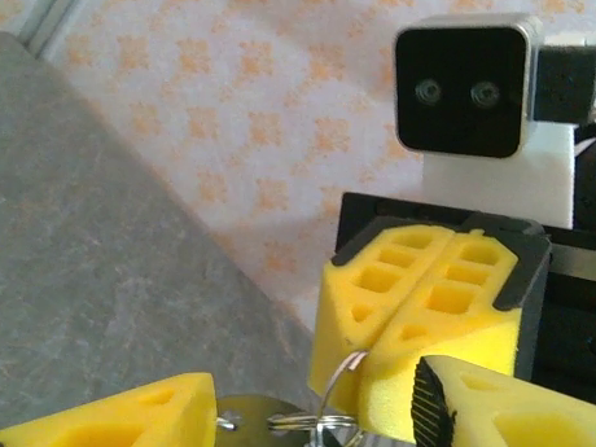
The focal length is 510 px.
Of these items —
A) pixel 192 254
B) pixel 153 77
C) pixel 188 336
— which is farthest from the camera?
pixel 153 77

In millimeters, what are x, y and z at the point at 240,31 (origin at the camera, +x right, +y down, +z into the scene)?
(-77, -255, 665)

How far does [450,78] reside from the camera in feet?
0.508

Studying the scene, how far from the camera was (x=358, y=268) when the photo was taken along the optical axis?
131 mm

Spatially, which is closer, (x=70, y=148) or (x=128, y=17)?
(x=70, y=148)

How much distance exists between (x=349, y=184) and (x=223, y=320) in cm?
24.1

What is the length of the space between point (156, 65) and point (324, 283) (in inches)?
26.26

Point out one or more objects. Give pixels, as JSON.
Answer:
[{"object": "keyring", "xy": [321, 416]}]

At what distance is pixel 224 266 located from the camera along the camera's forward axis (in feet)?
2.318

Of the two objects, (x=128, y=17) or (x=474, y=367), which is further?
(x=128, y=17)

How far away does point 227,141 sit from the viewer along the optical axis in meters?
0.722

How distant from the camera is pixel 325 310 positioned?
4.90 inches

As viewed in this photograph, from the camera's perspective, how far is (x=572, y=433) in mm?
66

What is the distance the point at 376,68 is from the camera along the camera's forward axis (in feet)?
2.066

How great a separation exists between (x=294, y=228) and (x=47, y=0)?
47.5cm

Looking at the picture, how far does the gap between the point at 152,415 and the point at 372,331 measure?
0.164 ft

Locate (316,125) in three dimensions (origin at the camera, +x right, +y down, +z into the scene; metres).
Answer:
(0.025, -0.132, 0.676)

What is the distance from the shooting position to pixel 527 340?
122 mm
